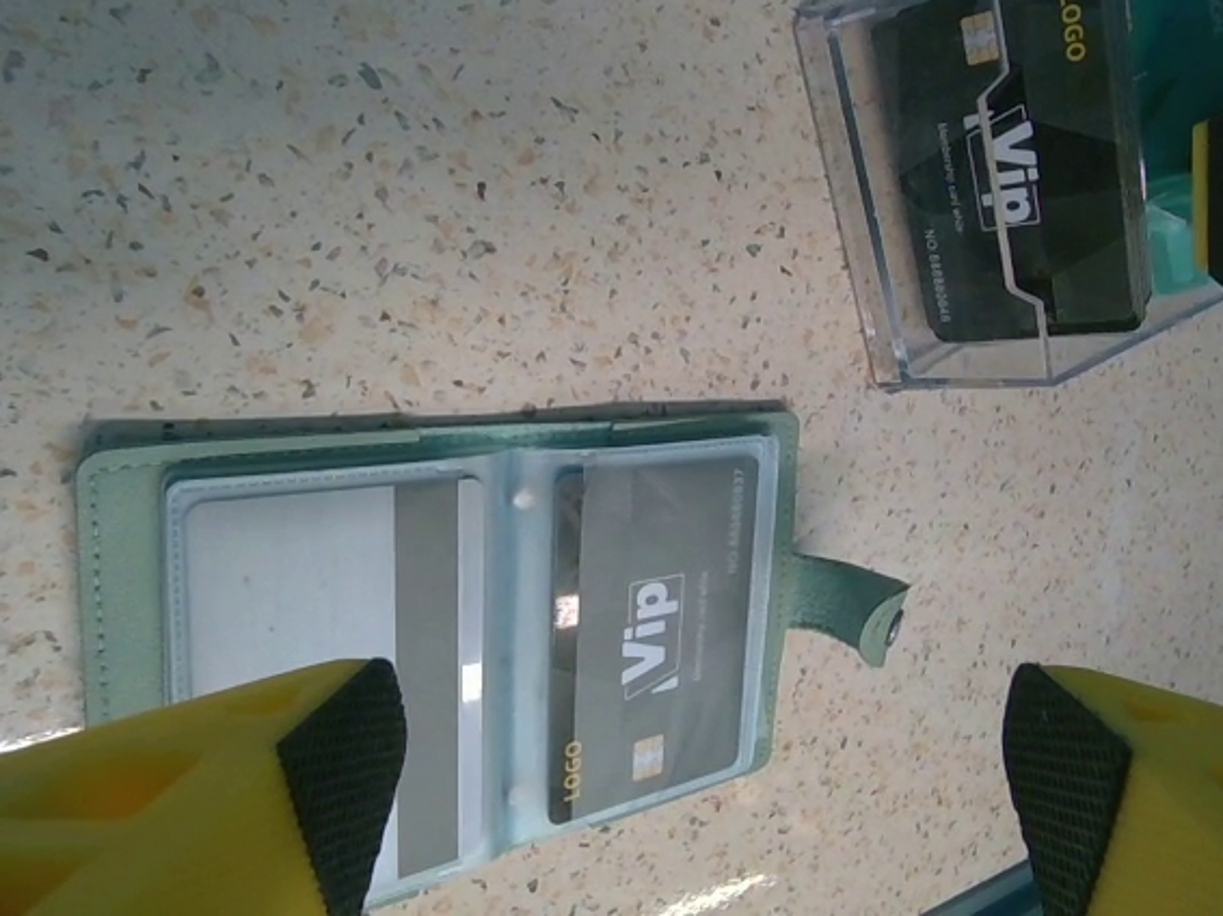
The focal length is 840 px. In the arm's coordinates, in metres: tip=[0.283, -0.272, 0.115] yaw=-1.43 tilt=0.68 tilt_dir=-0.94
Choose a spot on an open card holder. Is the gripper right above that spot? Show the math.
Open card holder: pixel (130, 528)
Spot straight below the gripper: (435, 502)
Error right in the image ≈ -0.051 m
Error up in the image ≈ 0.002 m
Image right, in the arm's axes = (cos(yaw), sin(yaw)) = (cos(-1.43), sin(-1.43)) = (0.140, -0.990)
Image up, in the arm's axes = (-sin(yaw), cos(yaw)) = (0.990, 0.140)
Move = error right × image right + error up × image up = -0.051 × (0.140, -0.990) + 0.002 × (0.990, 0.140) = (-0.005, 0.051) m
New position = tip + move = (0.283, -0.272) + (-0.005, 0.051) = (0.278, -0.221) m
Distance to move = √((-0.005)² + 0.051²) = 0.051 m
Lined up (within 0.02 m)? 0.051 ≥ 0.02, so no
